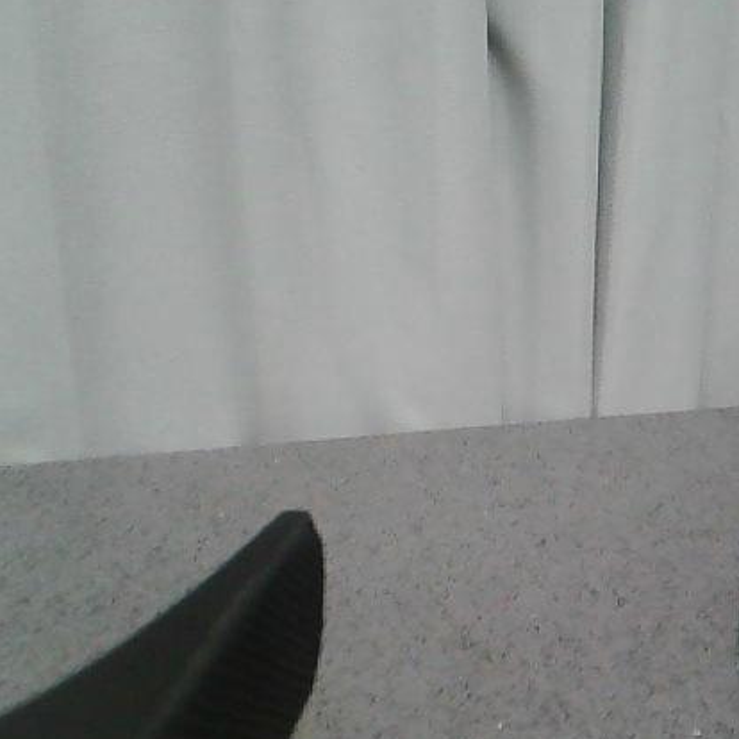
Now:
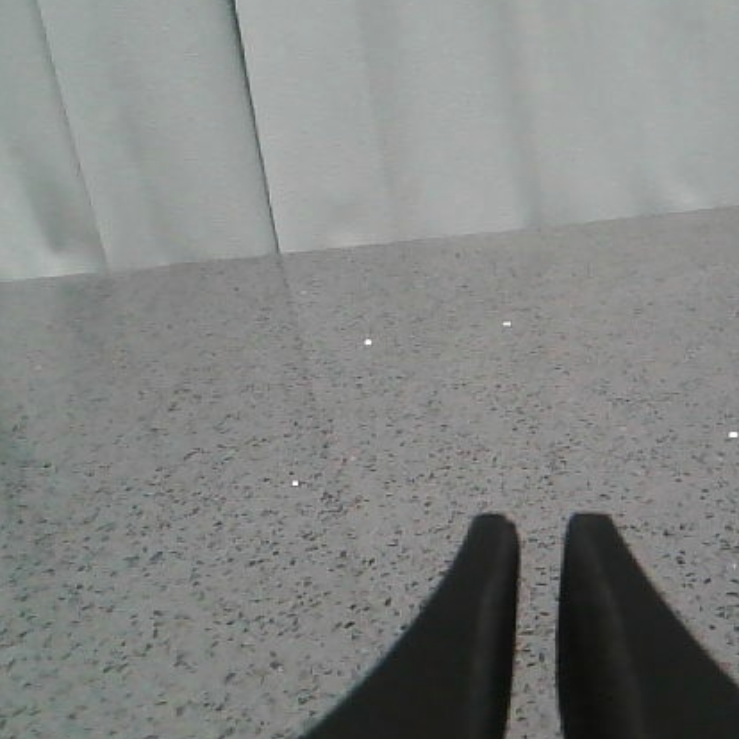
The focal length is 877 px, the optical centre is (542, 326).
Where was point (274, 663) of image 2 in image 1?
out of view
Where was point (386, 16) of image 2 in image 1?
[90, 230]
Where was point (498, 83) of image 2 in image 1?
[218, 302]
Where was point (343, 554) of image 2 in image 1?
out of view
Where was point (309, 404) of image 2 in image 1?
out of view
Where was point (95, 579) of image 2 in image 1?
out of view
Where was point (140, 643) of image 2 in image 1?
out of view
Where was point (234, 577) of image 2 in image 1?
out of view
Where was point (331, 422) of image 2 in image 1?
out of view
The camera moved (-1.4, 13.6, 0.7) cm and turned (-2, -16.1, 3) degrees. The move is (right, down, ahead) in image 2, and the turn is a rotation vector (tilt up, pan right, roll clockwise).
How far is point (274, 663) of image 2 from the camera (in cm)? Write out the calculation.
Same point in image 1: out of view, so can't triangulate
Estimated depth ≈ 24.4 cm
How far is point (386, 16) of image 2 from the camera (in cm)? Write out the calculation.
Same point in image 1: (90, 230)
Lens distortion: small
Corrected for the turn = (90, 230) rotated by (2, 16.1, -3) degrees = (363, 225)
Parallax in y = 225 - 16 = 209 px
Pixels from centre = 225 - 326 = -101 px
Depth = (focal length × move down - pixels from centre × move ahead) / parallax = (877 × 13.6 - (-101) × 0.7) / 209 = (11927.2 - (-70.7)) / 209 = 11997.9 / 209 = 57.4 cm
